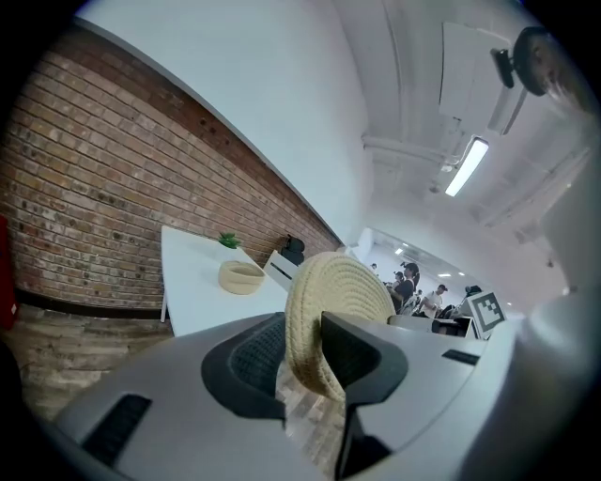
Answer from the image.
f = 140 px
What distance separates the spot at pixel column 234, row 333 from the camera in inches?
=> 2.8
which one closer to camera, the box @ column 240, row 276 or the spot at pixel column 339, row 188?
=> box @ column 240, row 276
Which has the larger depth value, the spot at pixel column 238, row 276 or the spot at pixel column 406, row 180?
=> spot at pixel column 406, row 180
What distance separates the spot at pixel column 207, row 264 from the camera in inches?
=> 23.9
